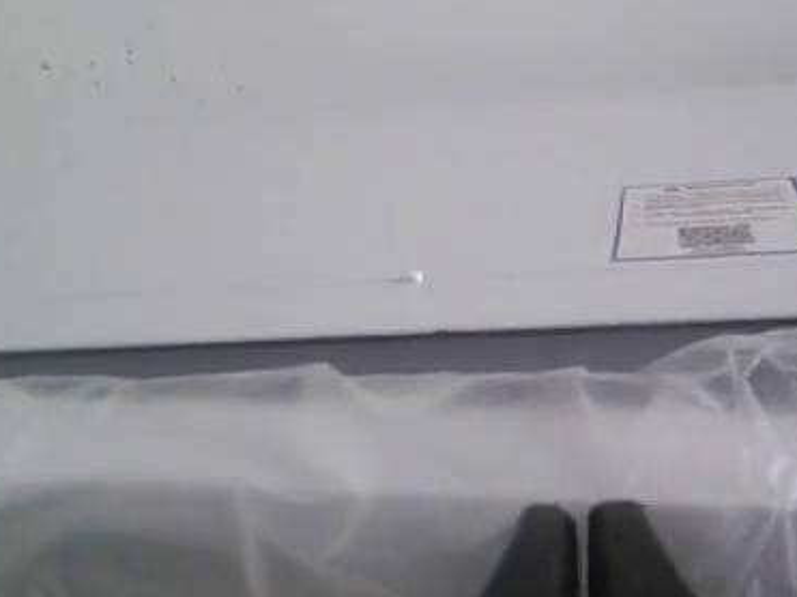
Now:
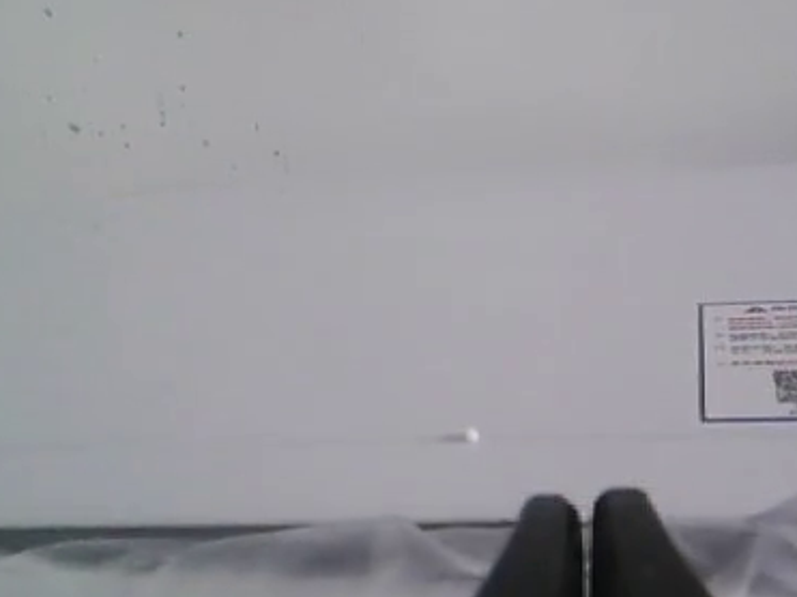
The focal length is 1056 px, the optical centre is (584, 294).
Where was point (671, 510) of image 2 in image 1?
[581, 315]
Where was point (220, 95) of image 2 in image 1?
[184, 33]
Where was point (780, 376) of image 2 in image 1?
[684, 231]
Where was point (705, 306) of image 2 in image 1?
[628, 188]
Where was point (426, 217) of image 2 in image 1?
[381, 136]
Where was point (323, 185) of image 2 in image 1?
[285, 115]
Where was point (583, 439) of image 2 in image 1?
[512, 276]
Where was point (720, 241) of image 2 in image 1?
[647, 144]
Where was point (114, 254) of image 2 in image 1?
[91, 170]
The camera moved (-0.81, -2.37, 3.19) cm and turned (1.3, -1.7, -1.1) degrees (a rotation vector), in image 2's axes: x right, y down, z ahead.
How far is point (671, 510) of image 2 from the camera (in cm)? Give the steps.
In image 1: (581, 315)
Lens distortion: small
Corrected for the turn = (581, 315) rotated by (-1.3, 1.7, 1.1) degrees = (612, 339)
Disparity in y = 339 - 510 = -171 px
Pixels from centre = 339 - 294 = 45 px
Depth = (focal length × move down - pixels from centre × move ahead) / disparity = (1056 × (-2.37) - 45 × 3.19) / (-171) = (-2502.72 - 143.55) / (-171) = -2646.27 / (-171) = 15.5 cm
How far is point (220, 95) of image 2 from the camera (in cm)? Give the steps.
In image 1: (184, 33)
Lens distortion: small
Corrected for the turn = (184, 33) rotated by (-1.3, 1.7, 1.1) degrees = (226, 54)
Disparity in y = 54 - 95 = -41 px
Pixels from centre = 54 - 294 = -240 px
Depth = (focal length × move down - pixels from centre × move ahead) / disparity = (1056 × (-2.37) - (-240) × 3.19) / (-41) = (-2502.72 - (-765.6)) / (-41) = -1737.12 / (-41) = 42.4 cm
